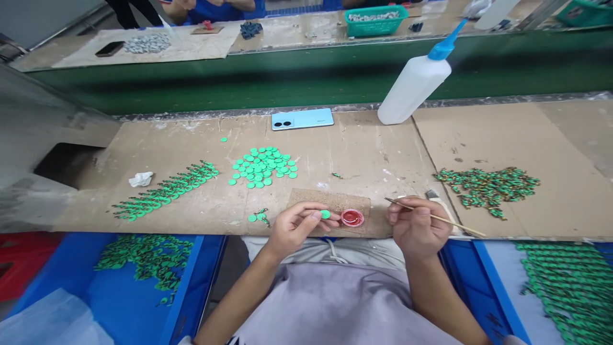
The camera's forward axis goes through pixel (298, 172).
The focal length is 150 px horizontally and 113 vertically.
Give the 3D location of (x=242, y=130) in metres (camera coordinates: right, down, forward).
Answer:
(-0.150, -0.149, 0.410)

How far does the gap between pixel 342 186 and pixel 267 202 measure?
16.6 cm

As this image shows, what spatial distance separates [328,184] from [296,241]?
0.532ft

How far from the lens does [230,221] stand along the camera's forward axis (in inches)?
12.37

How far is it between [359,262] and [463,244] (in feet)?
0.95

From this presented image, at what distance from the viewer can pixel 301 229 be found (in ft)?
0.73

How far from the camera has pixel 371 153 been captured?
1.156 feet

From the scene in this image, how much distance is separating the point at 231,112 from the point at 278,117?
151 mm

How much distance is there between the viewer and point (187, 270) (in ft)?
1.22

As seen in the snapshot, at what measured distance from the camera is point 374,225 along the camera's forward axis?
29.1cm

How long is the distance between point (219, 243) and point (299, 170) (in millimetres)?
428

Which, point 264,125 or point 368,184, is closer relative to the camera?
point 368,184

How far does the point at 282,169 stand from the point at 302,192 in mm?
82

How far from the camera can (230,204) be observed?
1.083ft

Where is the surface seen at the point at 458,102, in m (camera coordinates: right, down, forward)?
(0.421, -0.243, 0.399)

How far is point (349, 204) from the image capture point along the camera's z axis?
0.31 m

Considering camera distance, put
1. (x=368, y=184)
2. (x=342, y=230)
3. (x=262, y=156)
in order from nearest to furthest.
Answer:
(x=342, y=230) < (x=368, y=184) < (x=262, y=156)

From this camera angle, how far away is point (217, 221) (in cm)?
31.7

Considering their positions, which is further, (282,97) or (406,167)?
(282,97)

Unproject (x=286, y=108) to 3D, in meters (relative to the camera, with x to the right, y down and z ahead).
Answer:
(-0.034, -0.238, 0.432)

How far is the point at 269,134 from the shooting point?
0.40 metres

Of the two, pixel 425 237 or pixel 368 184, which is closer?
pixel 425 237

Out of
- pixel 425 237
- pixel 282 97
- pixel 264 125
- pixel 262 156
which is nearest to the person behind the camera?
pixel 425 237
